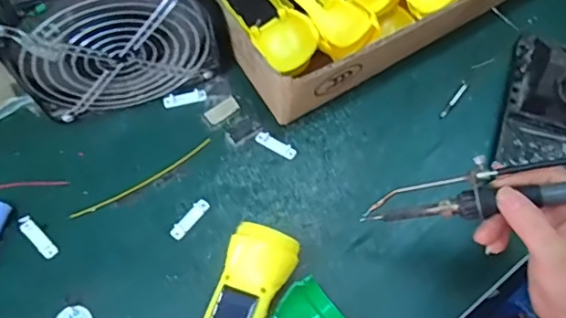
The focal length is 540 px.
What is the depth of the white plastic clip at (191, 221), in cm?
43.8
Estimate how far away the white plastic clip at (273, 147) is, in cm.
46.9
